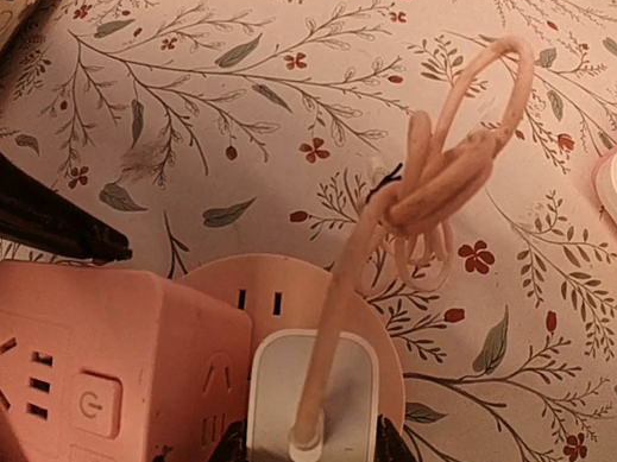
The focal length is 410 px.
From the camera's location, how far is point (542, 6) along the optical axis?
9.18 inches

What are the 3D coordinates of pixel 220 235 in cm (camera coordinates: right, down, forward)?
(-4.1, 0.2, 18.5)

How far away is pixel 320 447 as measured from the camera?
7.6 centimetres

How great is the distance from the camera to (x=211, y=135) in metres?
0.204

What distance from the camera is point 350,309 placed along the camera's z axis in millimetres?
135

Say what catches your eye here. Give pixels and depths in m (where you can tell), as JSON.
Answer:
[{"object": "pink cable", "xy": [435, 175]}, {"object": "white plug", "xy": [310, 435], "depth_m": 0.075}]

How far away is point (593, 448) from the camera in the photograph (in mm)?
139

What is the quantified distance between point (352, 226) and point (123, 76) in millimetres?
172

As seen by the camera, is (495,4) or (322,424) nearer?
(322,424)

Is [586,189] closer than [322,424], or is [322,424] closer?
[322,424]

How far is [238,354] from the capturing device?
0.377ft

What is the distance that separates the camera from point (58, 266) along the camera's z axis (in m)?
0.082

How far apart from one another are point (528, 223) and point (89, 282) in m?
0.185

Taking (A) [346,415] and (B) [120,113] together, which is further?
(B) [120,113]

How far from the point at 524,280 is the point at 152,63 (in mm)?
243

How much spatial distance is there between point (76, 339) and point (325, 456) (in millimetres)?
58

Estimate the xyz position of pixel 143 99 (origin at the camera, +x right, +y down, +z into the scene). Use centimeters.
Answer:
(-9.7, -7.8, 21.7)

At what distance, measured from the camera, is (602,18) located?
0.230 m
